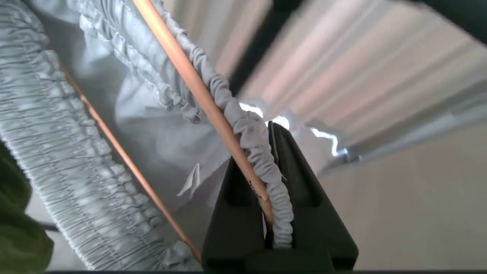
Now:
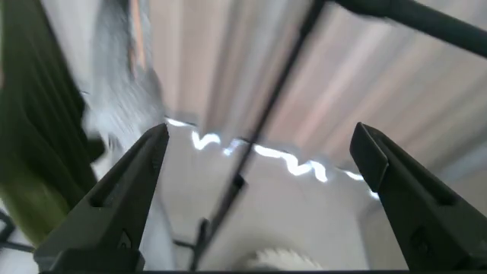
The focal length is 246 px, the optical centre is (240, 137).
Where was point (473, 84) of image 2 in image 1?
[452, 57]
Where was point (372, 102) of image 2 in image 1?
[350, 66]
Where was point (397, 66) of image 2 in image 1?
[383, 29]
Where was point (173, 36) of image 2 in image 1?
out of view
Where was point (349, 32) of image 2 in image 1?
out of view
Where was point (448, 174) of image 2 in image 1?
[408, 145]
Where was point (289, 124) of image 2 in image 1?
[261, 81]
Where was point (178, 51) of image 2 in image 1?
out of view
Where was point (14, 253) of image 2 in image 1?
out of view
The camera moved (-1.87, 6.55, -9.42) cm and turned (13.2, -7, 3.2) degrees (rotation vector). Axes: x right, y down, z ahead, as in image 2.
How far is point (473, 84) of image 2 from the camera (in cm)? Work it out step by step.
Match in image 1: (452, 57)
Lens distortion: too large to triangulate
Depth by eye ≈ 100.9 cm
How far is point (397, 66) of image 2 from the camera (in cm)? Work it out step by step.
Match in image 1: (383, 29)
Lens distortion: small
Without the rotation = (383, 29) rotated by (-13.2, 7, -3.2) degrees = (408, 77)
Shift in x = 408 - 397 = 11 px
Pixels from centre = 408 - 240 = 168 px
Depth = (focal length * move right - pixels from centre * move ahead) / shift = (246 * (-1.87) - 168 * (-9.42)) / 11 = (-460.02 - (-1582.56)) / 11 = 1122.54 / 11 = 102.0 cm
